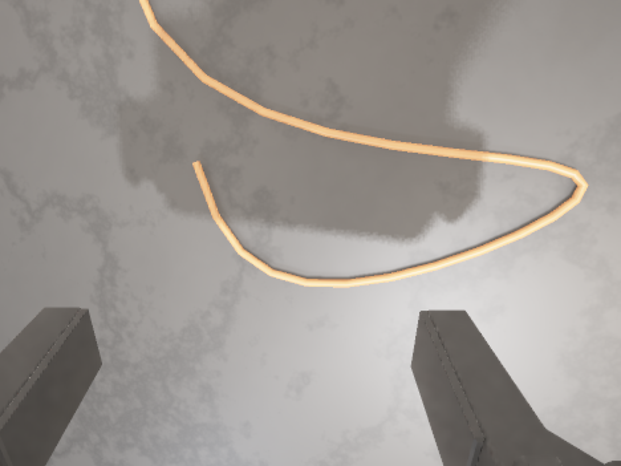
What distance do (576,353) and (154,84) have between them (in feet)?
0.673

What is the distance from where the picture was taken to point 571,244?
173mm

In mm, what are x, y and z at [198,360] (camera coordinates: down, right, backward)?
(62, -55, -211)

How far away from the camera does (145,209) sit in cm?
20.2

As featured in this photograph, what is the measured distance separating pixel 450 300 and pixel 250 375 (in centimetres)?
9.7

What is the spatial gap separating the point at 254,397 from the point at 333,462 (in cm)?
4.9

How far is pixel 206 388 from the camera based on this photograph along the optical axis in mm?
213

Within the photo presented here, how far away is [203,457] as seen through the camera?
0.220 meters

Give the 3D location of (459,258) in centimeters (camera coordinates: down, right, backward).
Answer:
(1.0, 5.8, -17.8)

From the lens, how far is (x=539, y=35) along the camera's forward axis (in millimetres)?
163

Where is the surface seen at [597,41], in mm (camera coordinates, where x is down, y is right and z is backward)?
(-65, 98, -161)

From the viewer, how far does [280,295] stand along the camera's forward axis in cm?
19.7

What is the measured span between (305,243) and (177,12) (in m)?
0.108

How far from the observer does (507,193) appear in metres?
0.174

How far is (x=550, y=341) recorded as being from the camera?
180 millimetres

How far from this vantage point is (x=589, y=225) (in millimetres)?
171
